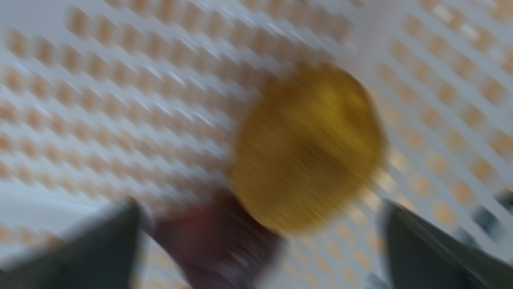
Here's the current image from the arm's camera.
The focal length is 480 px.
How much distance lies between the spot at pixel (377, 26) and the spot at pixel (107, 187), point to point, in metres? 0.142 m
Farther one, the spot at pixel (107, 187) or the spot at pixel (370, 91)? the spot at pixel (107, 187)
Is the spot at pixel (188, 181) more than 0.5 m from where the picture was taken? no
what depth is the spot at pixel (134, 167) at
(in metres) 0.221 m
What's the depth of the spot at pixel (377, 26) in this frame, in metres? 0.191 m
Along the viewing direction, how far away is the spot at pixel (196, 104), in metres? 0.205 m
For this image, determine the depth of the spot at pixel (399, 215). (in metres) 0.133 m
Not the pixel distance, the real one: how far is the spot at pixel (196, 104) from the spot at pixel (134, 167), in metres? 0.044 m
